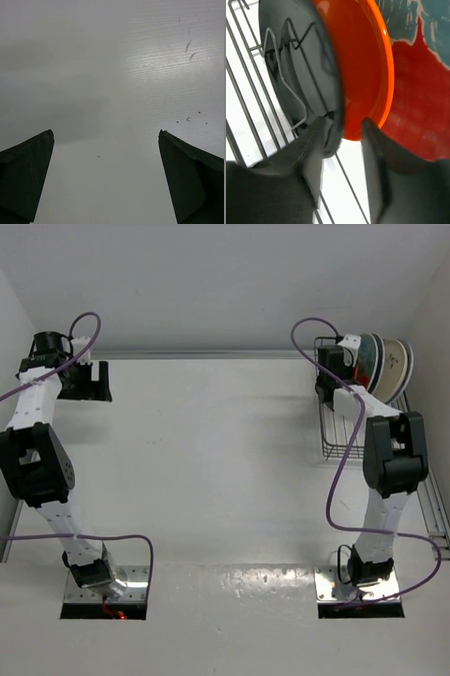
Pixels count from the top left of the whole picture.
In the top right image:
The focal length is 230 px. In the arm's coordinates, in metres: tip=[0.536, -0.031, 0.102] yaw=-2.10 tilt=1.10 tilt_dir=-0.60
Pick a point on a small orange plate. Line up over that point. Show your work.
Small orange plate: at (357, 54)
Where the gripper would land: (340, 123)
Error right in the picture ~ 0.011 m
Error up in the picture ~ 0.048 m
Picture right, in the arm's axes = (cos(yaw), sin(yaw)) = (cos(-2.10), sin(-2.10)) = (-0.505, -0.863)
Picture up, in the arm's axes = (-sin(yaw), cos(yaw)) = (0.863, -0.505)
Move = error right * picture right + error up * picture up = 0.011 * (-0.505, -0.863) + 0.048 * (0.863, -0.505) = (0.036, -0.034) m
Target = tip + move = (0.536, -0.031) + (0.036, -0.034) = (0.572, -0.065) m
Length of the move = sqrt(0.036**2 + (-0.034)**2) = 0.050 m
Lined up before moving (within 0.02 m)? 0.050 >= 0.02, so no
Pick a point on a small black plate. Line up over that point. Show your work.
Small black plate: at (294, 45)
Where the gripper would land: (340, 123)
Error right in the picture ~ -0.034 m
Error up in the picture ~ 0.056 m
Picture right, in the arm's axes = (cos(yaw), sin(yaw)) = (cos(-2.10), sin(-2.10)) = (-0.505, -0.863)
Picture up, in the arm's axes = (-sin(yaw), cos(yaw)) = (0.863, -0.505)
Move = error right * picture right + error up * picture up = -0.034 * (-0.505, -0.863) + 0.056 * (0.863, -0.505) = (0.065, 0.001) m
Target = tip + move = (0.536, -0.031) + (0.065, 0.001) = (0.601, -0.030) m
Length of the move = sqrt(0.065**2 + 0.001**2) = 0.065 m
Lined up before moving (within 0.02 m)? 0.065 >= 0.02, so no
